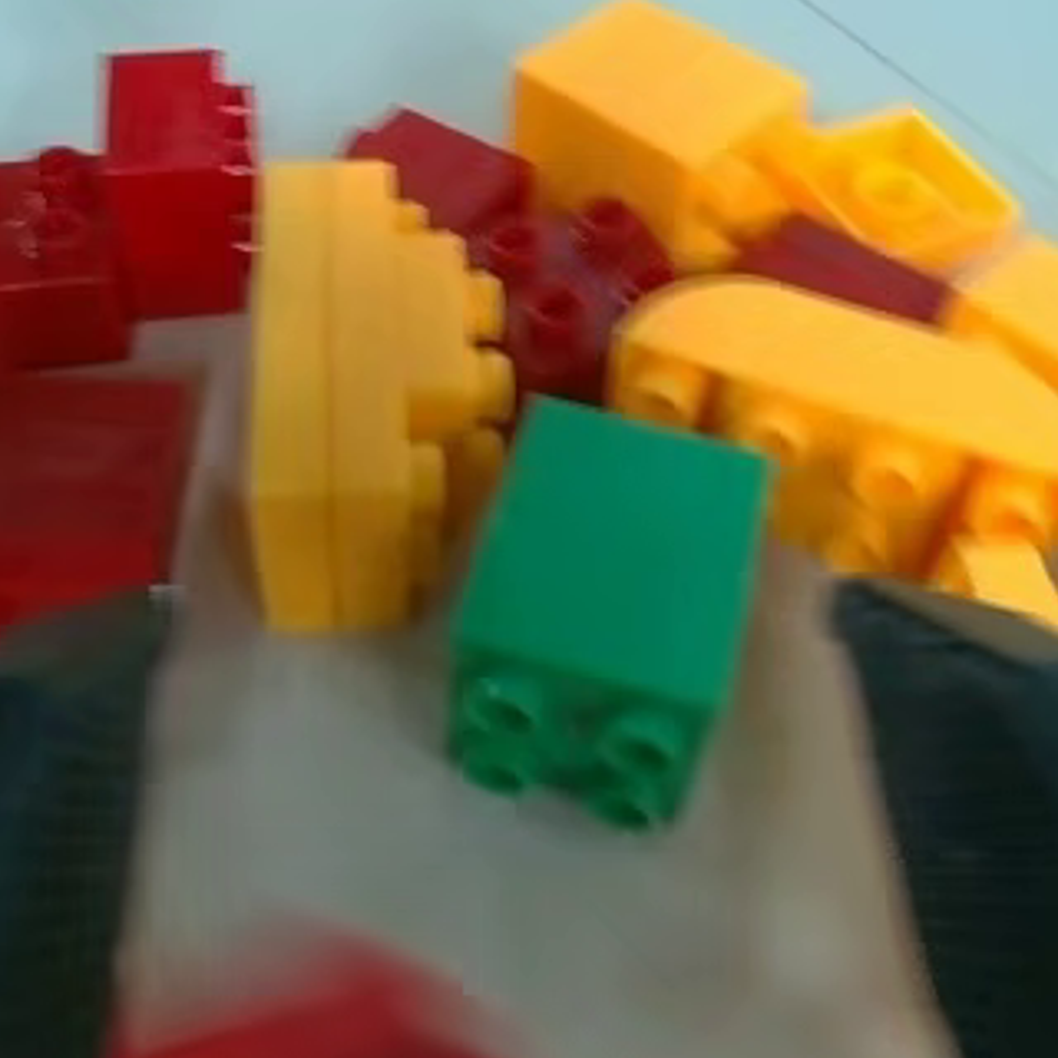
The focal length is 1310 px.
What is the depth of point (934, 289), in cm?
19.5
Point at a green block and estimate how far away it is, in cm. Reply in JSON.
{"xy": [600, 619], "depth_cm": 14.3}
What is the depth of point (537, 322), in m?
0.18
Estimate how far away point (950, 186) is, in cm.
21.8
